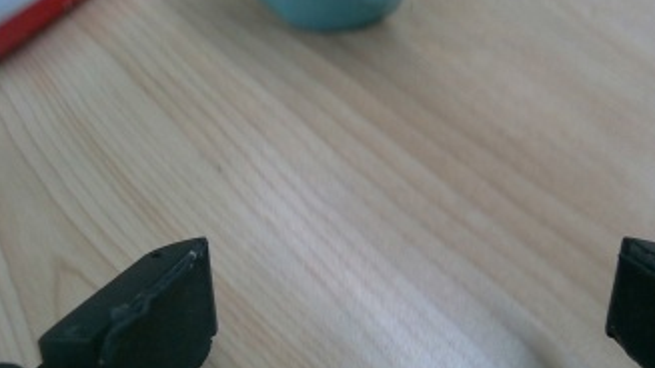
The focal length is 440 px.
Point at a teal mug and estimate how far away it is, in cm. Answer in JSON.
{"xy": [323, 11], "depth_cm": 18.3}
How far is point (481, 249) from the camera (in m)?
0.136
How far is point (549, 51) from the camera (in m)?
0.184
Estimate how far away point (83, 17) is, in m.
0.202
